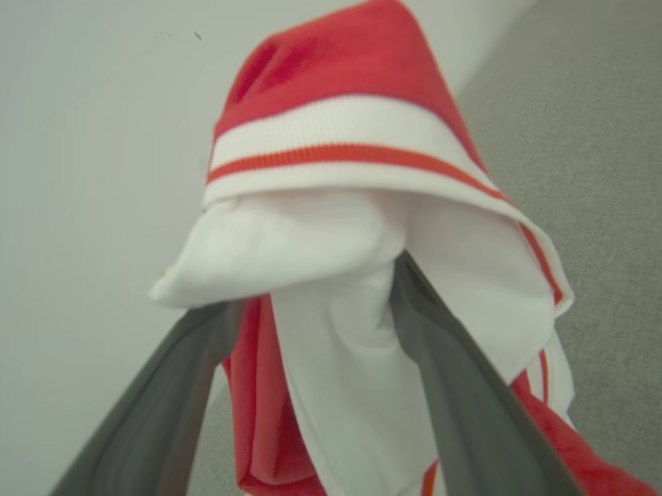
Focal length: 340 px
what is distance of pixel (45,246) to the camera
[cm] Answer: Depth: 23.5 cm.
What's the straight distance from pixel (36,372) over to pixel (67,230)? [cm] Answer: It comes to 12.4 cm.
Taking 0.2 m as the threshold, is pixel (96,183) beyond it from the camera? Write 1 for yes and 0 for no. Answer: 1
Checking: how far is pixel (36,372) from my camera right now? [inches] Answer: The camera is 10.0 in from pixel (36,372).
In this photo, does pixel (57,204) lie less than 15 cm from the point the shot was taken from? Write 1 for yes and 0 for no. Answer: 0
